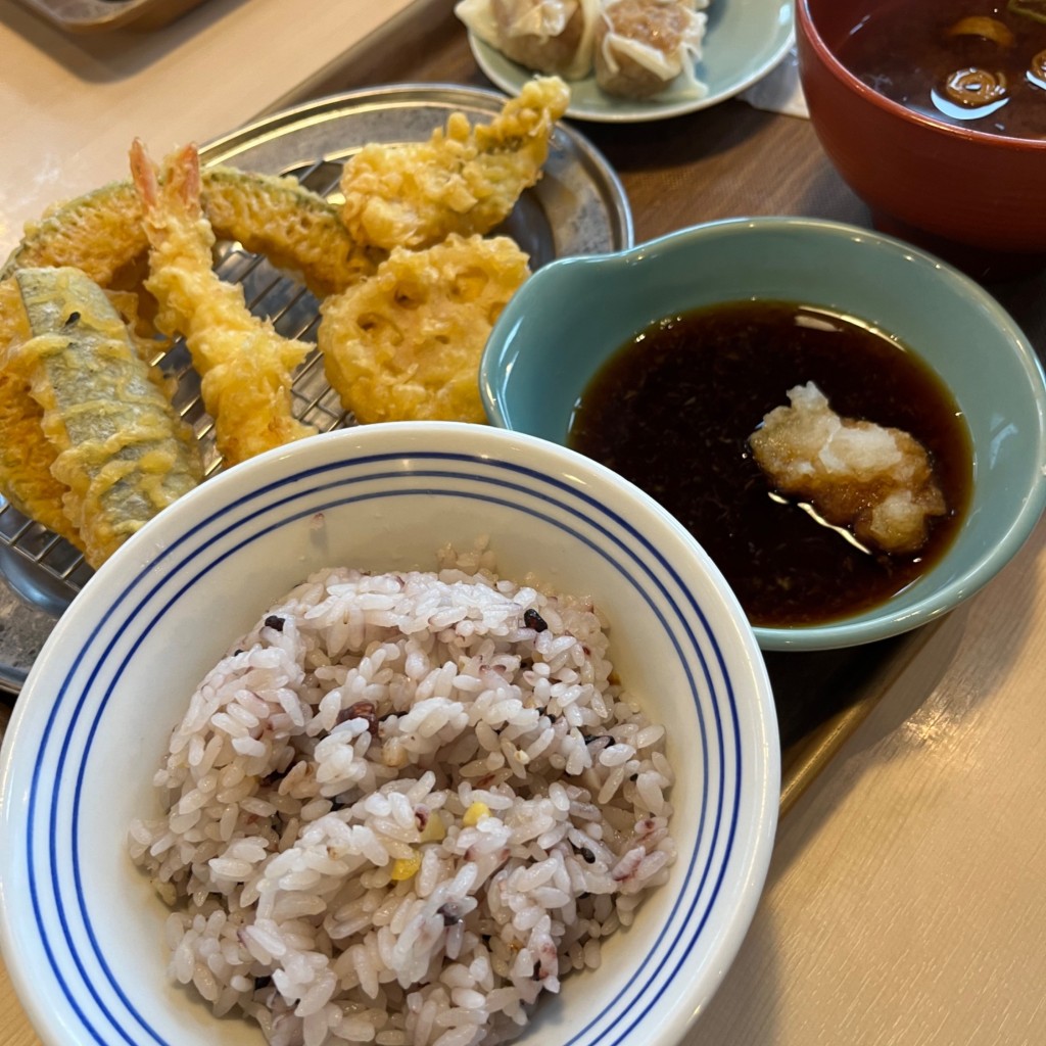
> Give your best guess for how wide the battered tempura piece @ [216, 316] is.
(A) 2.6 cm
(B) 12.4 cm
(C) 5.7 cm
A
